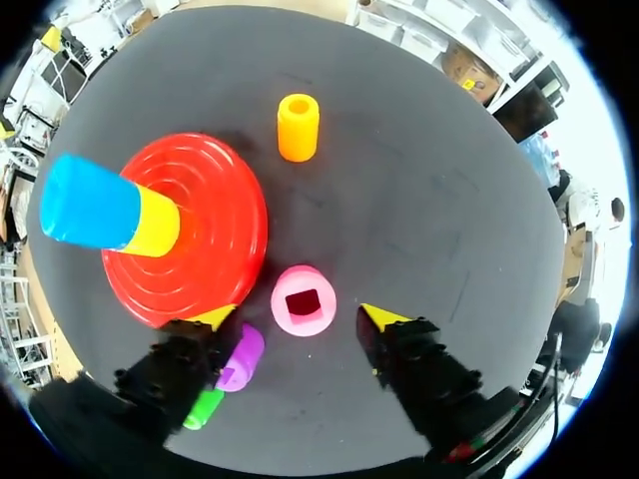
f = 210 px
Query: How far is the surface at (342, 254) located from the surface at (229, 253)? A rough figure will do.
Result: 3 inches
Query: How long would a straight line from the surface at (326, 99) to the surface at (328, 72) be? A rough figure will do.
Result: 2 inches
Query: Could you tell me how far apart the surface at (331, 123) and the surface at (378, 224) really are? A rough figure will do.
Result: 4 inches
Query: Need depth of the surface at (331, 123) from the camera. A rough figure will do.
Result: 7 inches
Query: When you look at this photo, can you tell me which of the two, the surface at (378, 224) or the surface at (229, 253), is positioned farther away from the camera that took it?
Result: the surface at (378, 224)
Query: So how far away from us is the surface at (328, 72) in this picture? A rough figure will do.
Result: 7 inches
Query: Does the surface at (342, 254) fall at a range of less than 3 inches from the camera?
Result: no
